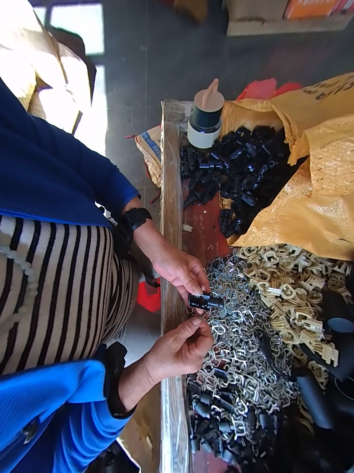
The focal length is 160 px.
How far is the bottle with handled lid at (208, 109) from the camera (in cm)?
34.3
